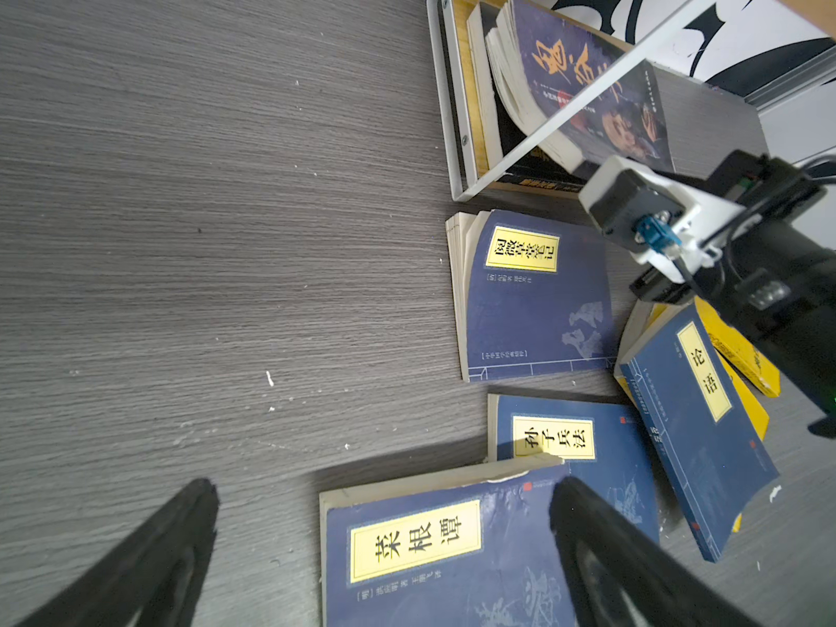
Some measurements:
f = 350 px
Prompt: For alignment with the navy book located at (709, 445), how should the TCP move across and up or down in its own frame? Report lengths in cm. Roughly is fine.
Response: The in-plane displacement from the gripper axis to the navy book located at (709, 445) amounts to 32 centimetres to the right and 18 centimetres down.

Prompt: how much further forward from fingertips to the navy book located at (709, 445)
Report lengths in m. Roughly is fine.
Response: 0.18 metres forward.

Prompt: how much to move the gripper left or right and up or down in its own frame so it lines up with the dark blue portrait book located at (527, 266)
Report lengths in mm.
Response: You'd move 131 millimetres to the right and 26 millimetres down.

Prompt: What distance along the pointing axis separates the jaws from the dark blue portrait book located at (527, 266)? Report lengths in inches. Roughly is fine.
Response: Around 9 inches to go.

